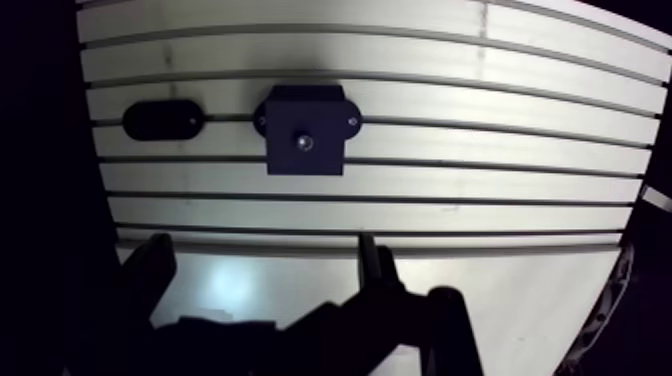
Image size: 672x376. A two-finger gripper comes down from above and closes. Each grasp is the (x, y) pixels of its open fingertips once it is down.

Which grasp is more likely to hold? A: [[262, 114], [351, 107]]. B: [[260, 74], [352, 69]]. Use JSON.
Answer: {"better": "A", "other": "misses"}

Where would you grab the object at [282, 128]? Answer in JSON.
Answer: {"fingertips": [[261, 131], [352, 131]]}

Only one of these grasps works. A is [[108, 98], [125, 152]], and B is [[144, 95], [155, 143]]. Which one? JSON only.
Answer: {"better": "B", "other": "misses"}

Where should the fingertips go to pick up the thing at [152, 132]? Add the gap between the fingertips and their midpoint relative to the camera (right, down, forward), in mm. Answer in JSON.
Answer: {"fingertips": [[145, 90], [158, 147]], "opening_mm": 72, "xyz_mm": [-211, -92, 406]}

